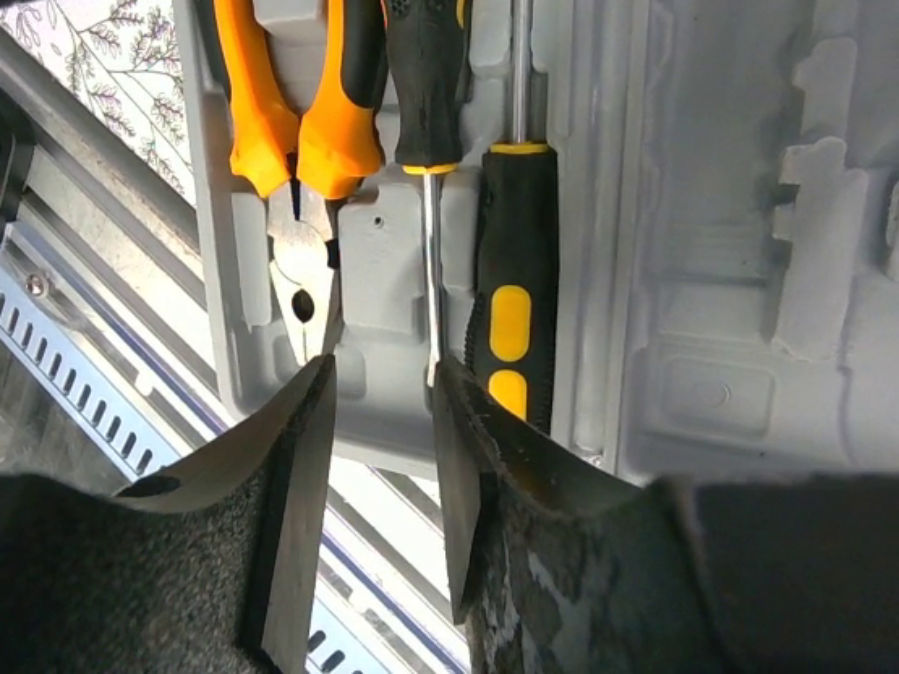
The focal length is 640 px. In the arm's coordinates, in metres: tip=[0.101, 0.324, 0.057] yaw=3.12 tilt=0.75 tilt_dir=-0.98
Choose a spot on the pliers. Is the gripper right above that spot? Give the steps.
Pliers: at (332, 146)
Where the gripper would land: (446, 325)
Offset right in the image ≈ -0.030 m
Offset up in the image ≈ 0.049 m
Image right, in the arm's axes = (cos(yaw), sin(yaw)) = (cos(3.12), sin(3.12)) = (-1.000, 0.022)
Image up, in the arm's axes = (-sin(yaw), cos(yaw)) = (-0.022, -1.000)
Move = offset right * image right + offset up * image up = -0.030 * (-1.000, 0.022) + 0.049 * (-0.022, -1.000) = (0.029, -0.050) m
New position = tip + move = (0.101, 0.324) + (0.029, -0.050) = (0.130, 0.274) m
Distance to move = sqrt(0.029^2 + (-0.050)^2) = 0.058 m
Lined up (within 0.02 m)? 0.058 >= 0.02, so no
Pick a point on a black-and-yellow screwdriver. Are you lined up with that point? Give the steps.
Black-and-yellow screwdriver: at (512, 329)
Where the gripper would land: (446, 325)
Offset right in the image ≈ 0.023 m
Offset up in the image ≈ 0.005 m
Image right, in the arm's axes = (cos(yaw), sin(yaw)) = (cos(3.12), sin(3.12)) = (-1.000, 0.022)
Image up, in the arm's axes = (-sin(yaw), cos(yaw)) = (-0.022, -1.000)
Move = offset right * image right + offset up * image up = 0.023 * (-1.000, 0.022) + 0.005 * (-0.022, -1.000) = (-0.023, -0.004) m
New position = tip + move = (0.101, 0.324) + (-0.023, -0.004) = (0.078, 0.320) m
Distance to move = sqrt((-0.023)^2 + (-0.004)^2) = 0.023 m
Lined up (within 0.02 m)? 0.023 >= 0.02, so no
